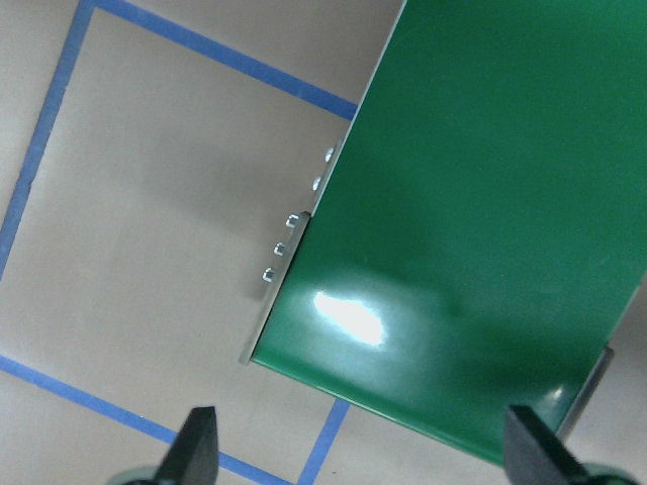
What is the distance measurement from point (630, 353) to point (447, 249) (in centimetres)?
16.7

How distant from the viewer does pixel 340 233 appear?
21.7 centimetres

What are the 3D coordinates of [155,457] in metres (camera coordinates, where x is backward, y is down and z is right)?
(-0.312, 0.144, -0.115)

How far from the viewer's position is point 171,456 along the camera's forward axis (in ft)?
0.38

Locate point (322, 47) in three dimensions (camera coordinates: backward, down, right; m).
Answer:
(-0.275, -0.114, -0.003)

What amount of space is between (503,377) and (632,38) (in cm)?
16.1

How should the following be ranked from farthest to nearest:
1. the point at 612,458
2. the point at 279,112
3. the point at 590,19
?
the point at 612,458 > the point at 279,112 > the point at 590,19

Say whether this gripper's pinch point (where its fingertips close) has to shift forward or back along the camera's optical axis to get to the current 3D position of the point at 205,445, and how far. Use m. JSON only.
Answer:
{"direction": "back", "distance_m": 0.030}

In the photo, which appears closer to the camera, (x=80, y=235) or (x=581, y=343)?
(x=581, y=343)

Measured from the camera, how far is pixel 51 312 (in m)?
0.30

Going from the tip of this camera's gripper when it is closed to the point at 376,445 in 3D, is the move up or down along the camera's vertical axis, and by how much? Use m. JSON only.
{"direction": "down", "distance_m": 0.074}

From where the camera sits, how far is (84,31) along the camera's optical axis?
0.907 feet

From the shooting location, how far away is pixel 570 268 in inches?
8.45

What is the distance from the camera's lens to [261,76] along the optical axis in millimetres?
277

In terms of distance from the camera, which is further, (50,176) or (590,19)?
(50,176)

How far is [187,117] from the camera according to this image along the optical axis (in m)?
0.28

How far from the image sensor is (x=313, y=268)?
0.22 meters

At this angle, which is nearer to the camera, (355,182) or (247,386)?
(355,182)

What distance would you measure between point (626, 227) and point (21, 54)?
34.4 centimetres

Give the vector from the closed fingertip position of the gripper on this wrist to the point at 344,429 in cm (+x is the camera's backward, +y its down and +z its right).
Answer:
(-14.4, 6.4, -0.1)

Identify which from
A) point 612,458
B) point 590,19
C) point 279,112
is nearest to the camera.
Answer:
point 590,19

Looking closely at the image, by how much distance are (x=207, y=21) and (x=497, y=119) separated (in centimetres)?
17.7

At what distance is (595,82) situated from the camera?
0.670 feet

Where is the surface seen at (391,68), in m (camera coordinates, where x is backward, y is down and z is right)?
(-0.206, -0.077, 0.028)

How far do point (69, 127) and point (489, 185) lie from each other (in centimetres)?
24.7

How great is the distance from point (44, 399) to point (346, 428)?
0.20 m

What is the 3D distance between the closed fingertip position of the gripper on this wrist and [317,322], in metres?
0.07
